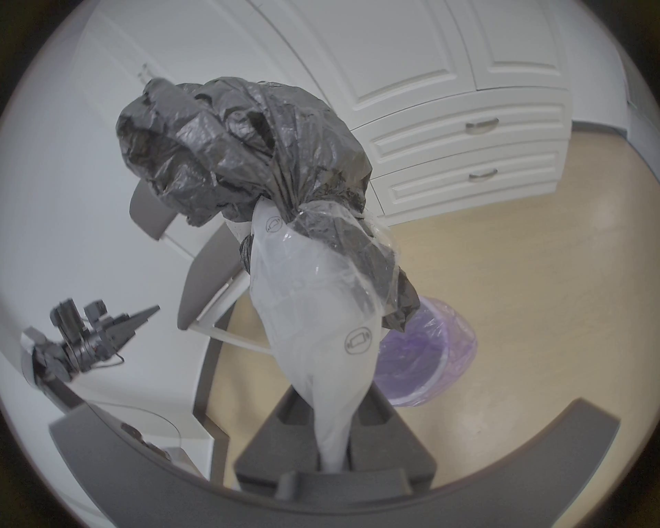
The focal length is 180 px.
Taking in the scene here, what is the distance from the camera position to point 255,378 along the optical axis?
27.95 inches

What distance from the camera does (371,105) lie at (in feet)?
1.230

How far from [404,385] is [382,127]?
0.631 metres

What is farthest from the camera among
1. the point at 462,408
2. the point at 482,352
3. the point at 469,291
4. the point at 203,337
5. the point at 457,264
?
the point at 203,337

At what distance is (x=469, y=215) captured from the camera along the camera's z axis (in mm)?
590

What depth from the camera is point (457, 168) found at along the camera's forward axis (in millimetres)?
471

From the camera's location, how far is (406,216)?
2.335 ft

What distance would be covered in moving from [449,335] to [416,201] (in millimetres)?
529

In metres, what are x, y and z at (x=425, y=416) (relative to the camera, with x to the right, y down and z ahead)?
(0.261, 0.416, 0.359)

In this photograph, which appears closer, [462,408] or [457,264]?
[462,408]

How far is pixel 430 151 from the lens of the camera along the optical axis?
45.1 centimetres

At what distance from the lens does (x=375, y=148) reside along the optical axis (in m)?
0.480

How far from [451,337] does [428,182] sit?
0.518 meters

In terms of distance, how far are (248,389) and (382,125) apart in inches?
45.63

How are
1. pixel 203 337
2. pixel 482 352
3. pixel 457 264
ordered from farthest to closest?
pixel 203 337
pixel 457 264
pixel 482 352

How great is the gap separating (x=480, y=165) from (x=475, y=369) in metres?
0.629

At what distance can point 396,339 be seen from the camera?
36.2 cm

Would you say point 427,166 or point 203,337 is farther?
point 203,337

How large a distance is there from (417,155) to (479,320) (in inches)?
20.97

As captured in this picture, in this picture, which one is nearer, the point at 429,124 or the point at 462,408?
the point at 462,408

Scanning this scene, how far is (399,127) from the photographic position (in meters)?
0.410

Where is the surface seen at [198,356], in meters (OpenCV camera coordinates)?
(-0.778, 0.539, 0.828)

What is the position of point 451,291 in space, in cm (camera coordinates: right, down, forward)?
(39.0, 8.7, 50.5)
